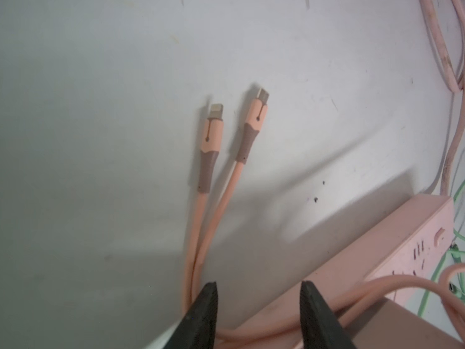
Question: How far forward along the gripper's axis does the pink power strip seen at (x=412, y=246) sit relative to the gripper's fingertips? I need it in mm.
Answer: Approximately 47 mm.

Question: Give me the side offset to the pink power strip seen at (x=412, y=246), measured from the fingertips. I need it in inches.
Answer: 4.1 in to the right.

